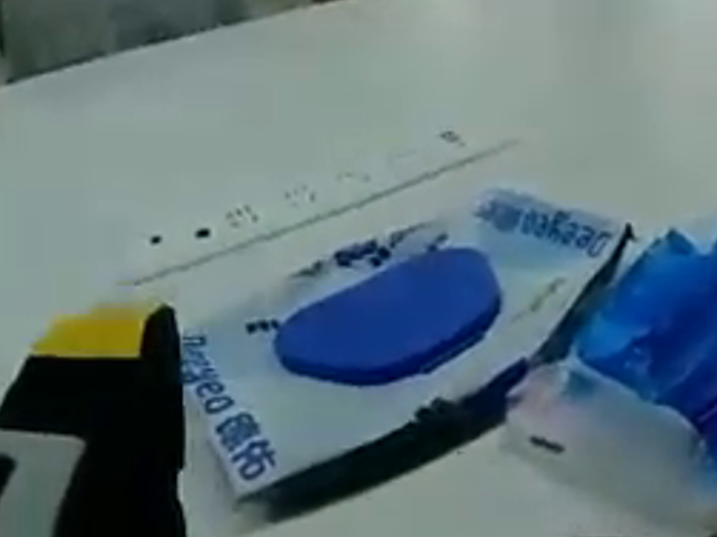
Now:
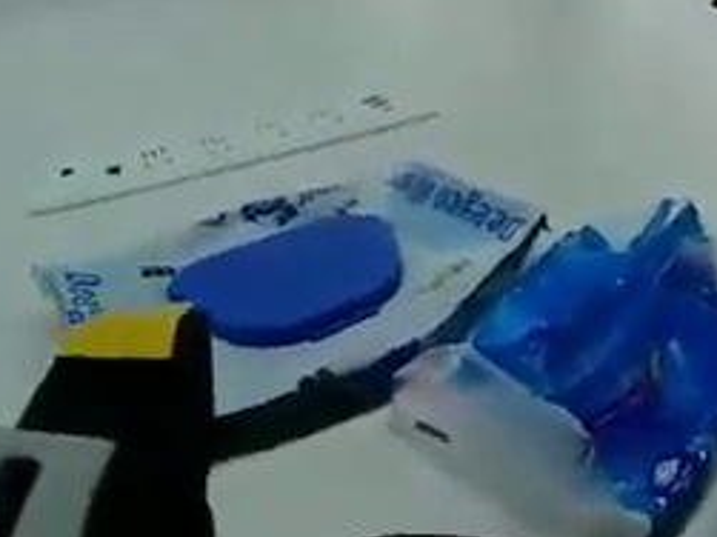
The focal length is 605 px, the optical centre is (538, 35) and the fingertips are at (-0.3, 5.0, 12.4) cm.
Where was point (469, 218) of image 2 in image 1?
[558, 238]
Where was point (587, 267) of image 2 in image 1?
[676, 272]
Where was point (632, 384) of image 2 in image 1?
out of view
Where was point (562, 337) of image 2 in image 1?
[663, 341]
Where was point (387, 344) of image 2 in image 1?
[494, 368]
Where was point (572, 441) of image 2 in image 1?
[682, 437]
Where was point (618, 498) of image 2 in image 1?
out of view
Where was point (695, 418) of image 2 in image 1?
out of view
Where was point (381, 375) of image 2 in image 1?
[493, 397]
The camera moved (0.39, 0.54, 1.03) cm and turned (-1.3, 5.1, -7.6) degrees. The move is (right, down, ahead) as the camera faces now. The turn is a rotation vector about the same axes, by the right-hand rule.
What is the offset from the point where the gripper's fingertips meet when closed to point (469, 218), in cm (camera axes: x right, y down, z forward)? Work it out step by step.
Same point in image 1: (558, 238)
Lens distortion: small
Without the rotation = (558, 238) rotated by (1.3, -5.1, 7.6) degrees = (478, 221)
Disparity in x = 478 - 469 = 9 px, too small to triangulate
Depth ≈ 27.7 cm
Right of the camera ≈ -3.3 cm
Down from the camera ≈ 8.7 cm
Offset = (right, down, depth) - fingertips = (-3.3, 8.7, 27.7) - (-0.3, 5.0, 12.4) = (-3.0, 3.7, 15.3) cm
If I closed now, would that point be between the fingertips? no
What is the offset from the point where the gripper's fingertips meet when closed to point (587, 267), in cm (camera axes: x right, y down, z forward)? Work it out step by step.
Same point in image 1: (676, 272)
Lens distortion: too large to triangulate
Depth ≈ 22.5 cm
Right of the camera ≈ 1.9 cm
Down from the camera ≈ 9.1 cm
Offset = (right, down, depth) - fingertips = (1.9, 9.1, 22.5) - (-0.3, 5.0, 12.4) = (2.2, 4.1, 10.1) cm
If I closed now, would that point be between the fingertips? no
